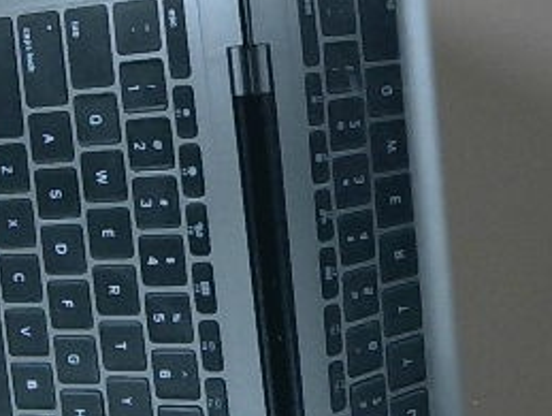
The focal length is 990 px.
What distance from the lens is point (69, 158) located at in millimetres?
313

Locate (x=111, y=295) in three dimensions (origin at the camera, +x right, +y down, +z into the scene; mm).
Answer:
(-52, 27, 317)

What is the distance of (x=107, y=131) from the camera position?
0.305 meters

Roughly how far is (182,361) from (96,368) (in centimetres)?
3.2

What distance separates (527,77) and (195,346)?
129 mm

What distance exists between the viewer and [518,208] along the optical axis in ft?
0.943

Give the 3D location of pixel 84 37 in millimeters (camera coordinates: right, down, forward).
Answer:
(-58, -52, 301)

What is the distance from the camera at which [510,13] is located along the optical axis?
0.914 ft

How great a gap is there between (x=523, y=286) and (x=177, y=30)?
126 mm

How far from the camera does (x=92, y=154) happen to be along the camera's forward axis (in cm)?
30.9

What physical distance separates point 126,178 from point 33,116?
0.038m

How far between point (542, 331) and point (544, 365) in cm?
1.0

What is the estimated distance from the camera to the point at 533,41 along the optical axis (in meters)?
0.277

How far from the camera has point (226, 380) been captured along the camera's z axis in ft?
1.005

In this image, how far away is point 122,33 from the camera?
0.968 feet

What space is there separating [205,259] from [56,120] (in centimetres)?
6.5

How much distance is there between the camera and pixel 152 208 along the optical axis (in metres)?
0.305

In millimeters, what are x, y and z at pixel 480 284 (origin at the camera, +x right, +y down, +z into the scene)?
(61, 23, 296)
